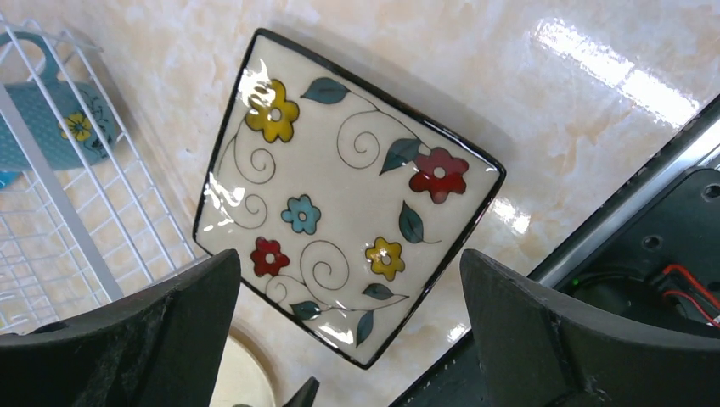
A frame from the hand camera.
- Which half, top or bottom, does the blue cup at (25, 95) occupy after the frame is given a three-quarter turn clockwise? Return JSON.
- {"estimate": "bottom"}
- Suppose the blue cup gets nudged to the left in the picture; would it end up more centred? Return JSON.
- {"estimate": "no"}
